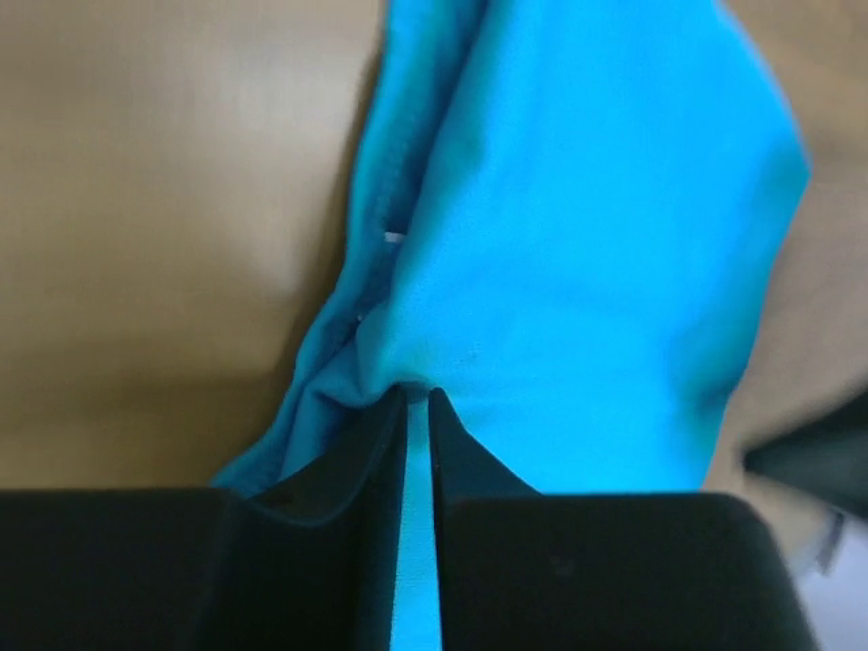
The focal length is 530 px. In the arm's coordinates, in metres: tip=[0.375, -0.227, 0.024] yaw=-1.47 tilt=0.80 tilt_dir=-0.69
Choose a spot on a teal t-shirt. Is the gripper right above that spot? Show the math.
Teal t-shirt: at (582, 231)
Going straight down, the gripper lands at: (393, 375)
Error right in the image ≈ 0.073 m
Error up in the image ≈ 0.036 m
Image right, in the arm's axes = (cos(yaw), sin(yaw)) = (cos(-1.47), sin(-1.47)) = (0.101, -0.995)
Image up, in the arm's axes = (-sin(yaw), cos(yaw)) = (0.995, 0.101)
Move = error right × image right + error up × image up = 0.073 × (0.101, -0.995) + 0.036 × (0.995, 0.101) = (0.043, -0.069) m
Goal = tip + move = (0.375, -0.227) + (0.043, -0.069) = (0.418, -0.296) m
Distance to move = √(0.043² + (-0.069)²) = 0.081 m
Lined up (within 0.02 m)? 0.081 ≥ 0.02, so no
